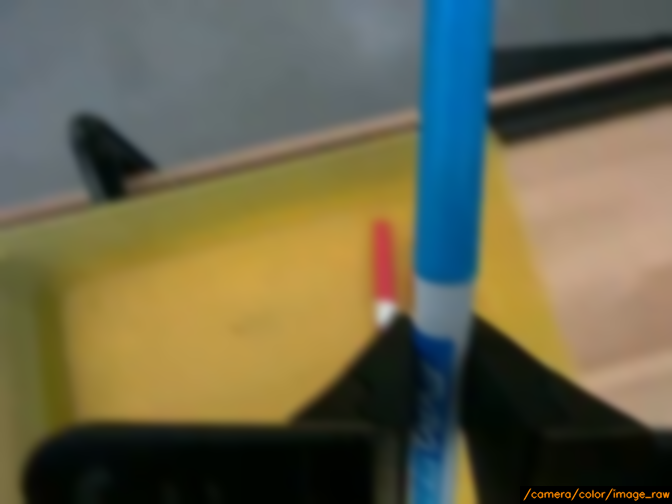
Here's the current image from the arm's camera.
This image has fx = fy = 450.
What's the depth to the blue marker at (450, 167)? Approximately 67 millimetres.
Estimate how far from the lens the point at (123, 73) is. Approximately 1203 millimetres.
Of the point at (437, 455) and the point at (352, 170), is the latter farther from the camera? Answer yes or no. Yes.
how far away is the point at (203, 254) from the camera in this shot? Approximately 271 millimetres.
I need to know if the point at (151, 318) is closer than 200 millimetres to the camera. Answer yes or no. No.
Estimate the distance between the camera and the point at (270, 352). Approximately 258 millimetres.
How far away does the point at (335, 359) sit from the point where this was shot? Approximately 256 millimetres.
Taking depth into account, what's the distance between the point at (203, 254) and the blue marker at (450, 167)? Approximately 225 millimetres.
